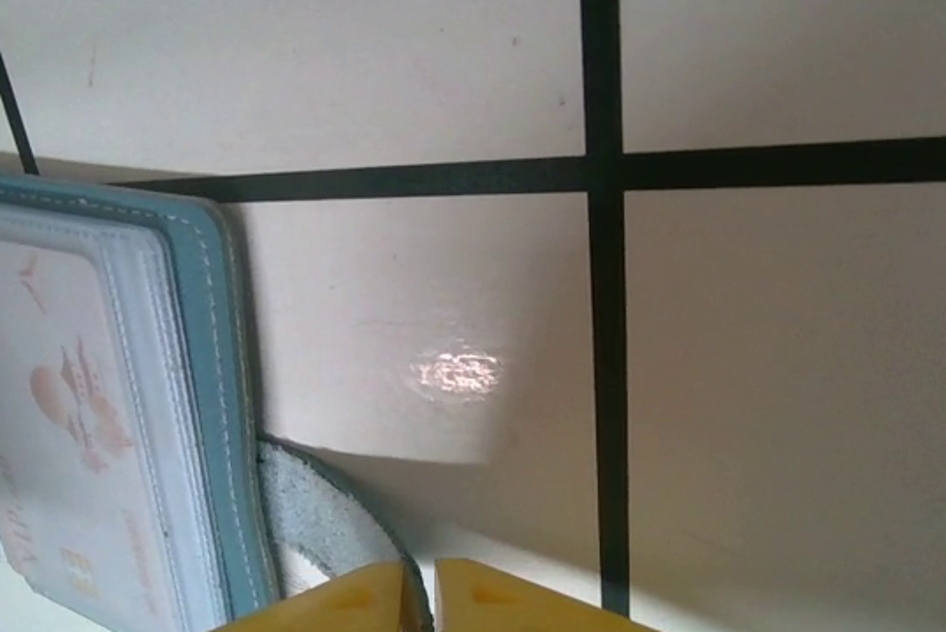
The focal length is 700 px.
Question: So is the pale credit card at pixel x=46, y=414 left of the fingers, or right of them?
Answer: left

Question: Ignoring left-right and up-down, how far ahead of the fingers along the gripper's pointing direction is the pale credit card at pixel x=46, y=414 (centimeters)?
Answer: roughly 4 centimeters

